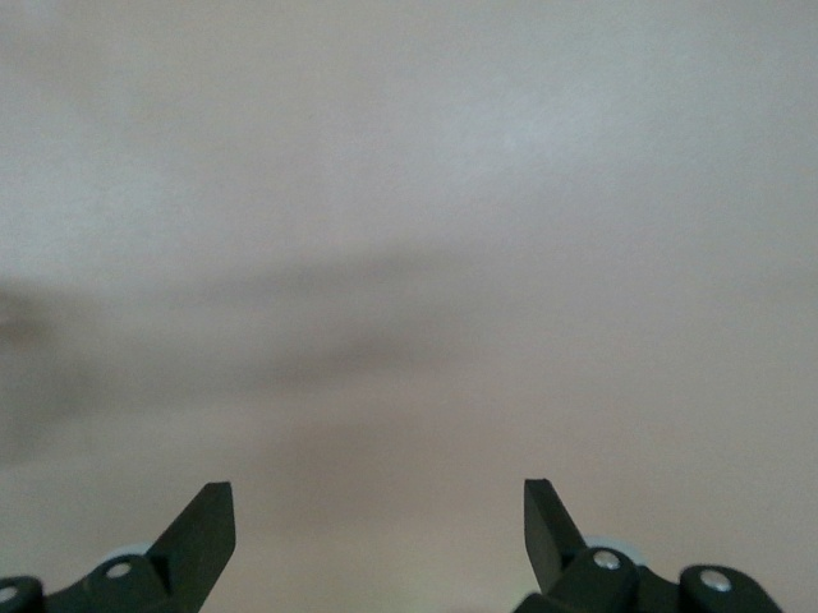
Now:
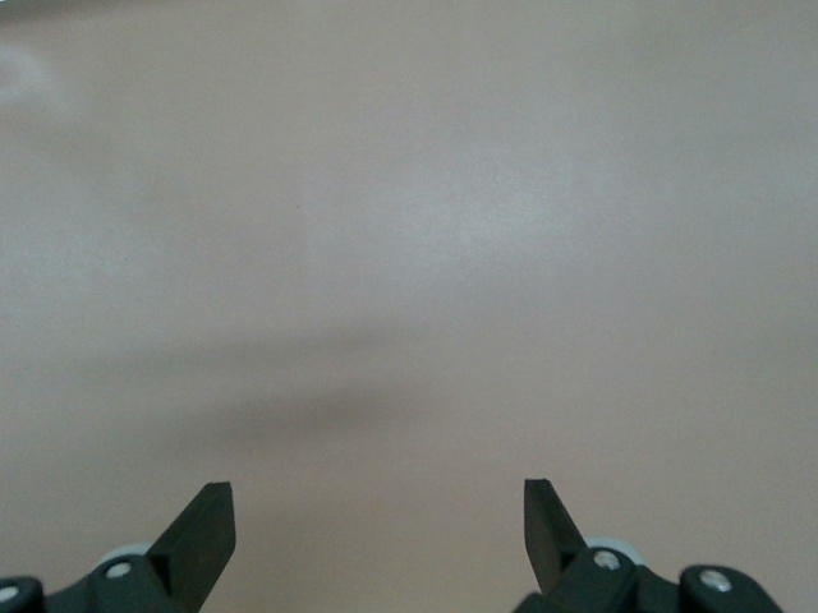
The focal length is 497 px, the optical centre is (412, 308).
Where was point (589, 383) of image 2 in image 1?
[654, 312]
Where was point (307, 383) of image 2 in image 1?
[333, 319]
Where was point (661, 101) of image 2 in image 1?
out of view
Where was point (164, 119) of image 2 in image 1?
[149, 19]
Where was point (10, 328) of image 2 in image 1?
[21, 269]
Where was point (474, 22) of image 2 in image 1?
out of view
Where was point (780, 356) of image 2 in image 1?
out of view
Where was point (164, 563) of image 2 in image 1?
on the gripper
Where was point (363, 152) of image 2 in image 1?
[383, 45]
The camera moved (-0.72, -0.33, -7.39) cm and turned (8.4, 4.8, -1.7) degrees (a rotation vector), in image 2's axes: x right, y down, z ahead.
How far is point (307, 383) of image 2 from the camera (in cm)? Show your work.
In image 1: (333, 319)
Lens distortion: small
Corrected for the turn = (333, 319) rotated by (-8.4, -4.8, 1.7) degrees = (287, 390)
Disparity in x = 287 − 307 = -20 px
Pixels from centre = 287 − 412 = -125 px
Depth = (focal length × move right − pixels from centre × move ahead) ÷ disparity = (497 × (-0.72) − (-125) × (-7.39)) ÷ (-20) = (-357.84 − 923.75) ÷ (-20) = -1281.59 ÷ (-20) = 64.1 cm
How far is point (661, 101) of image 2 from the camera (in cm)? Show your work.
In image 1: out of view, so can't triangulate
Depth ≈ 60.7 cm
